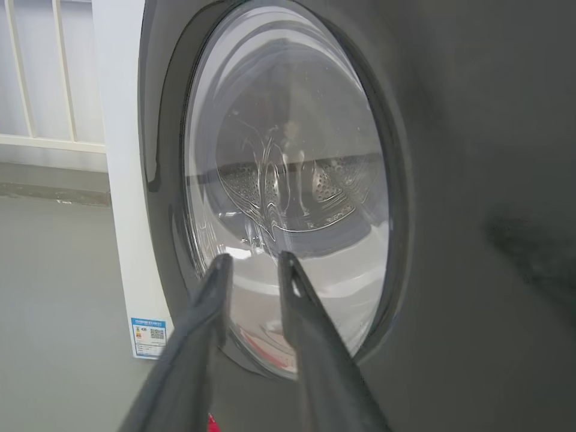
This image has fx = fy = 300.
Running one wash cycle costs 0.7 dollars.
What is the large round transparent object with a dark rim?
a washing machine door

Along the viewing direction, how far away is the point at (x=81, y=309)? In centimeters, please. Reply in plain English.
The distance from the camera to the point at (x=81, y=309) comes out to 67.0 cm.

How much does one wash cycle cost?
0.7 dollars

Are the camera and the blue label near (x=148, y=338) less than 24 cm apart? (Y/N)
N

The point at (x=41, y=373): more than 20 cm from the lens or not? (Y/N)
Y

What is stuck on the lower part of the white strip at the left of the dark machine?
a blue and white label

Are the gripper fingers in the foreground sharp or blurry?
blurry

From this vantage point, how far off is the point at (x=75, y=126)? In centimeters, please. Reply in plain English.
The estimated depth of the point at (x=75, y=126) from the camera is 104.9 cm.

